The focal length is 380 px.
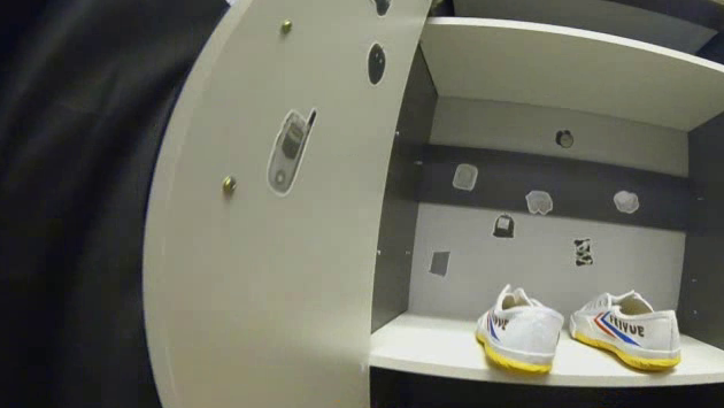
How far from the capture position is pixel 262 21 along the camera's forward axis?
6.44 inches

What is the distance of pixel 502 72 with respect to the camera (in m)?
0.526

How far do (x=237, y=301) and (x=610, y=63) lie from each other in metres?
0.539

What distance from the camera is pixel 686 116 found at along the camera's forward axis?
43.8 centimetres

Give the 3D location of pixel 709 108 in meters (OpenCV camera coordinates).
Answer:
(0.527, -0.211, 0.380)

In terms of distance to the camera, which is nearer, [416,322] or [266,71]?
[266,71]

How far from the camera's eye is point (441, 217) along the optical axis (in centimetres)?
63.2

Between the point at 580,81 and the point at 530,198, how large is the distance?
0.807ft

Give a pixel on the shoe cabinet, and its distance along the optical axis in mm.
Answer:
[576,62], 433 mm

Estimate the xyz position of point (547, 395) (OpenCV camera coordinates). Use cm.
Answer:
(31.4, 40.2, 52.2)

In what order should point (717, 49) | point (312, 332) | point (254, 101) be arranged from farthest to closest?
point (717, 49) > point (312, 332) > point (254, 101)

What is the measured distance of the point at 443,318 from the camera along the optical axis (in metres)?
0.573

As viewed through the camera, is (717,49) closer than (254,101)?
No

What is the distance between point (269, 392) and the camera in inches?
7.50

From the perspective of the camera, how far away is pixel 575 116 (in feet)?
1.846

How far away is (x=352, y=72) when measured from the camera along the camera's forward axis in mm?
277

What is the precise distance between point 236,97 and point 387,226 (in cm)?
34.1

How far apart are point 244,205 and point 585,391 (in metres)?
0.673
